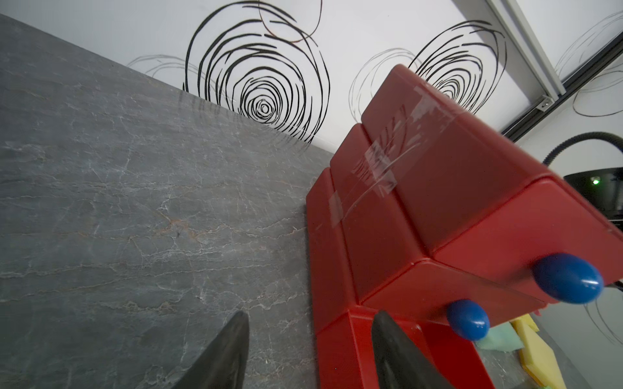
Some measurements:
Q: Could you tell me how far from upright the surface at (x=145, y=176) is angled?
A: 90 degrees.
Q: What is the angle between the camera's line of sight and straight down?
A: 57 degrees.
